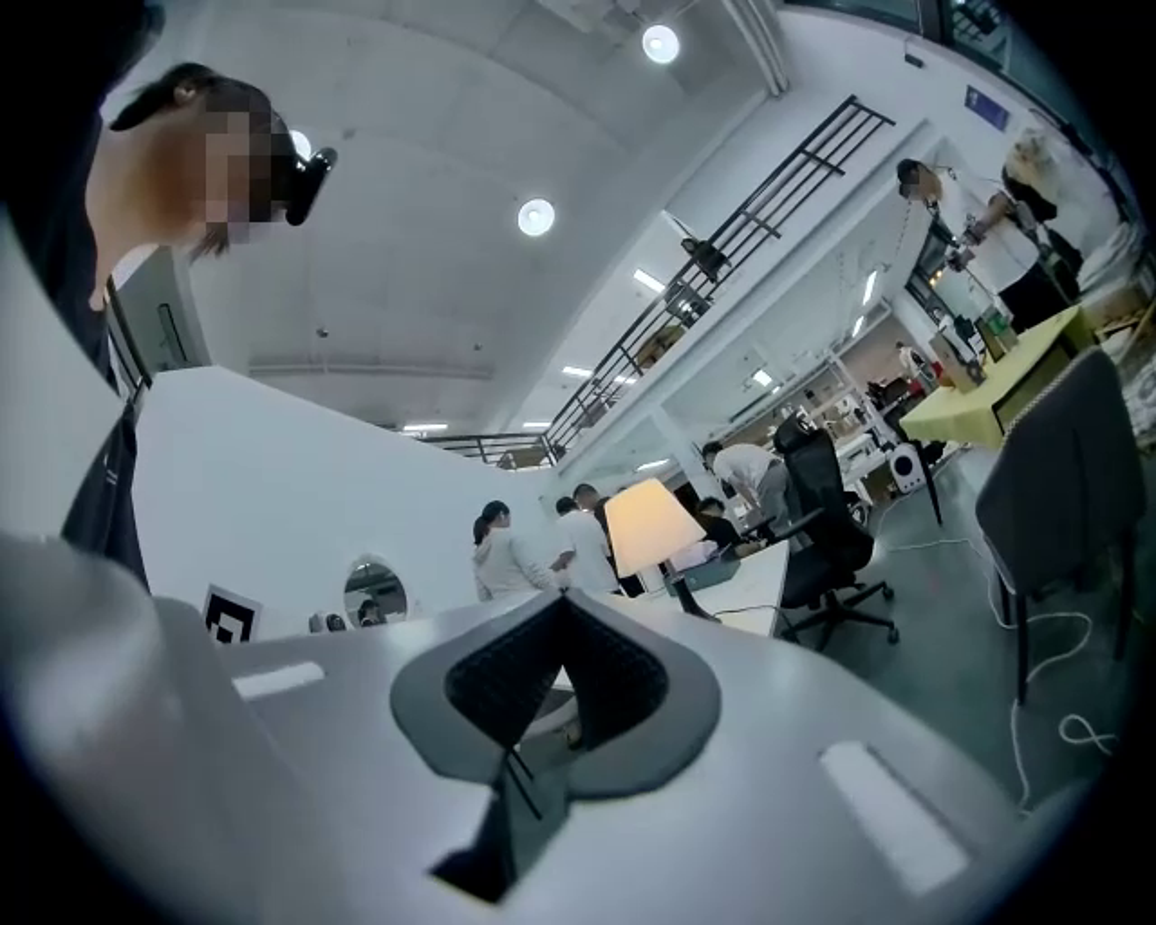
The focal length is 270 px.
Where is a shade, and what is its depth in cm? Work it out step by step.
Location: (647, 521)
Endpoints: (625, 490), (664, 559)
Size in the image = √((664 - 625)² + (559 - 490)²) = 79 px
Actual size ≈ 16.1 cm
Distance from the camera = focal length · actual size / size in the image = 270 · 16.1 / 79 = 55.0 cm
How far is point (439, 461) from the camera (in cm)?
250.4
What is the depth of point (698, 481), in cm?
321.5
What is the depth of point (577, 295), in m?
4.55
